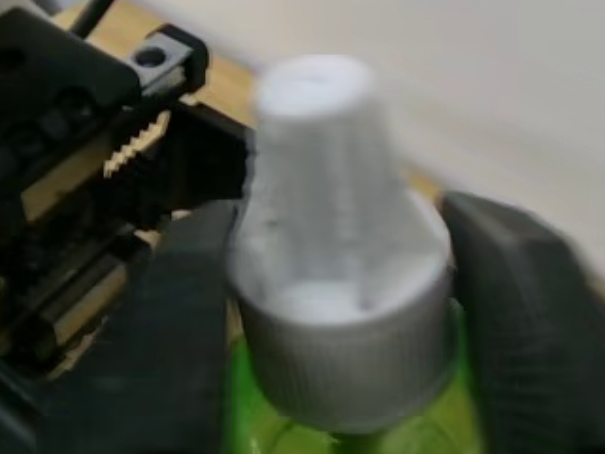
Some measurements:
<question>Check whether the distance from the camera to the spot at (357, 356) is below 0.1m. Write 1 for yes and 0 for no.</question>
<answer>1</answer>
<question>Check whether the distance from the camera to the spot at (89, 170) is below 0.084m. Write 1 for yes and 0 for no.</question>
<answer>0</answer>
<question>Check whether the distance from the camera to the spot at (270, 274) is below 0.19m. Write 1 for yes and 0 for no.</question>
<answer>1</answer>
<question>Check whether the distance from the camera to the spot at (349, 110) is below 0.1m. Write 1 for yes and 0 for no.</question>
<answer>1</answer>
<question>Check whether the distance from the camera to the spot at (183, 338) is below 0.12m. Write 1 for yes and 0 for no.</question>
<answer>1</answer>
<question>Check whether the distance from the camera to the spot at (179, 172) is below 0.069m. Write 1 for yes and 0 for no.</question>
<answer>0</answer>
